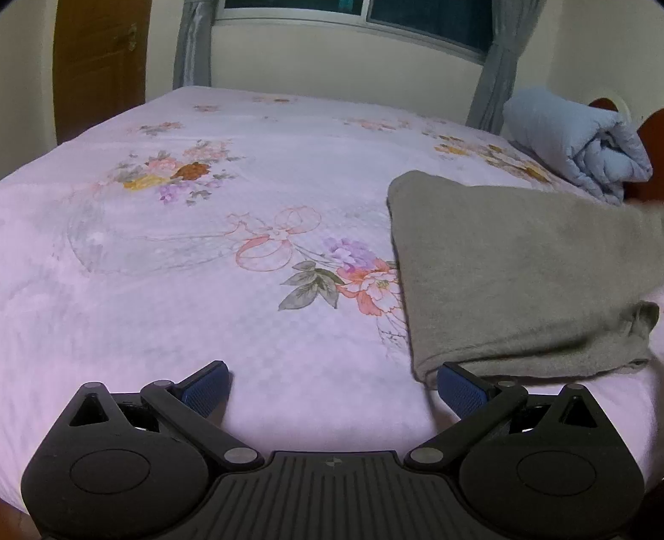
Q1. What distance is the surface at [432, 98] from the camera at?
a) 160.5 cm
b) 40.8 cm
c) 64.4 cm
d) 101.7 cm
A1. a) 160.5 cm

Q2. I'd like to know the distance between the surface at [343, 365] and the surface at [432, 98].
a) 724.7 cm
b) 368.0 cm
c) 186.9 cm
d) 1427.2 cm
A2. c) 186.9 cm

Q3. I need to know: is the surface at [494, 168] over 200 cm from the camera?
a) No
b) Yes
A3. a) No

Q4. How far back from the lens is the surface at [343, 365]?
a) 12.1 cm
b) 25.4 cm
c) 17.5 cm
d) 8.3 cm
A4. c) 17.5 cm

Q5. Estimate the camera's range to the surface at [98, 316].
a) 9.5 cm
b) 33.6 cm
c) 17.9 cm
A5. c) 17.9 cm

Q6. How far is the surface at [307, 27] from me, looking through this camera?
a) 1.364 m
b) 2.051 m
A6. a) 1.364 m

